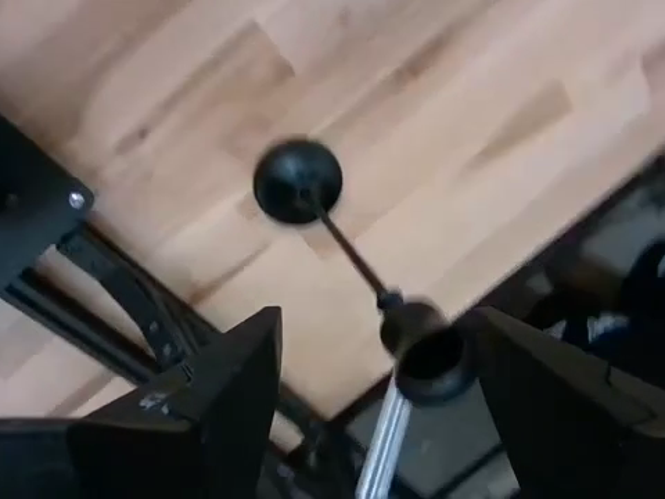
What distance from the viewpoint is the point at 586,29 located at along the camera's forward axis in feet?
1.192

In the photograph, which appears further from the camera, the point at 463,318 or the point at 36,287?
the point at 463,318

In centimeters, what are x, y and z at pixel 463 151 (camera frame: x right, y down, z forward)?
(11.0, -8.2, 37.7)

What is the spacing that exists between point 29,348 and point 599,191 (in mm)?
517

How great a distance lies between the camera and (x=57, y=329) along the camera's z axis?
0.323 meters

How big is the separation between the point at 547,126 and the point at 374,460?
33.3cm

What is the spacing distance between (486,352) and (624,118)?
418 millimetres

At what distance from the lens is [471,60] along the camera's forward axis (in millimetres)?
348

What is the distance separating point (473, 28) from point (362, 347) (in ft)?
0.945

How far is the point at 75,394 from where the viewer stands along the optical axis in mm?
364

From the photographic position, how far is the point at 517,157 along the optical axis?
1.292 feet

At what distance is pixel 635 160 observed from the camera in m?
0.432

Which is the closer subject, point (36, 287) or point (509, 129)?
point (36, 287)

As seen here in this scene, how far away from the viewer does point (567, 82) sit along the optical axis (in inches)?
14.87

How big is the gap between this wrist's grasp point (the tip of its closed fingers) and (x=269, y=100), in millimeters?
251

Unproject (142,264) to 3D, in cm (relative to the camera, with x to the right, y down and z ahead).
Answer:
(-14.5, 1.1, 34.2)

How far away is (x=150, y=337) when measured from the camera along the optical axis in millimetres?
312

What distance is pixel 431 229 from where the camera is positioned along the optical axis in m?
0.399

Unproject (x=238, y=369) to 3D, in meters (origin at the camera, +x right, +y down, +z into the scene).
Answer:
(-0.015, 0.019, 0.072)

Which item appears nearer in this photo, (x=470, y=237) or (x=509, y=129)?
(x=509, y=129)

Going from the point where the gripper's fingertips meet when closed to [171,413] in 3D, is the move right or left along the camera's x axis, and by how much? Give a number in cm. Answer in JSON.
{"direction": "left", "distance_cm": 3.2}

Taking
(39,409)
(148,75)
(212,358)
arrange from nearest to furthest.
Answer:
1. (212,358)
2. (148,75)
3. (39,409)

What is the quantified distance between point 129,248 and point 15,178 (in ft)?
0.281

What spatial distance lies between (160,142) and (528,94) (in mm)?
295

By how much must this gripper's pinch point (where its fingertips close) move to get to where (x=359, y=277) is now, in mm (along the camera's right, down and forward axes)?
(13, 5, 290)

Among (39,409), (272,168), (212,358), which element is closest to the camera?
(212,358)

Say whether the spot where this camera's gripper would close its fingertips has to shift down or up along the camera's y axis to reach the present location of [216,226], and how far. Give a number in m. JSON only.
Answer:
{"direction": "up", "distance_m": 0.038}
